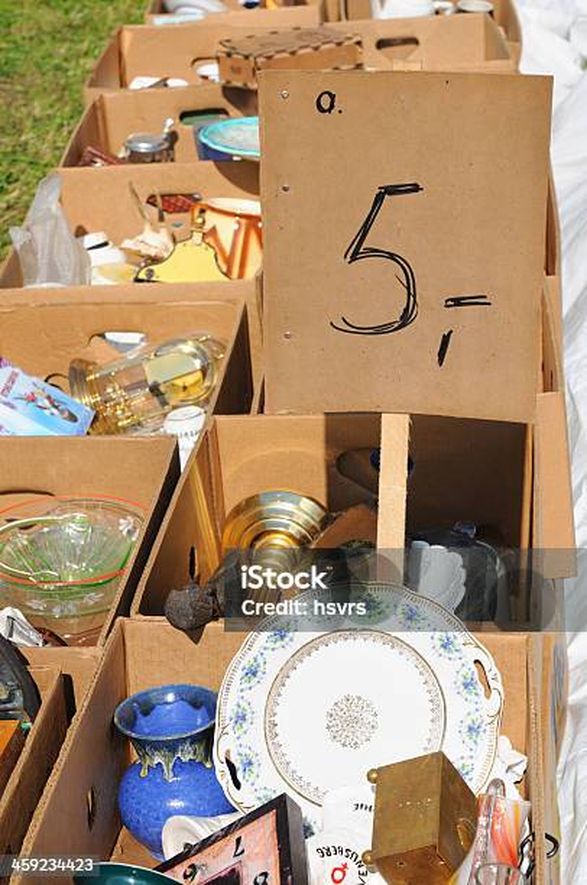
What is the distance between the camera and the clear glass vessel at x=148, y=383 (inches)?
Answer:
The distance between the lens and the clear glass vessel at x=148, y=383 is 94 inches.
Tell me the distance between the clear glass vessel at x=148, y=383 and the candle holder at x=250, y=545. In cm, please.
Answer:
The estimated distance from the candle holder at x=250, y=545 to the clear glass vessel at x=148, y=383 is 41 centimetres.
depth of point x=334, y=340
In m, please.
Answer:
Relative to the camera, point x=334, y=340 sits at a depth of 1.76 metres.
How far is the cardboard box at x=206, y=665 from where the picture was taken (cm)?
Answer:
Along the camera's viewing axis, the cardboard box at x=206, y=665 is 183 centimetres out.
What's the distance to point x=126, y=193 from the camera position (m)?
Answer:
Relative to the camera, point x=126, y=193 sits at a depth of 2.89 metres.
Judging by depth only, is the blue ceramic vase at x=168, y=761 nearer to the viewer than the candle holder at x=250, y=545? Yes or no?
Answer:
Yes.
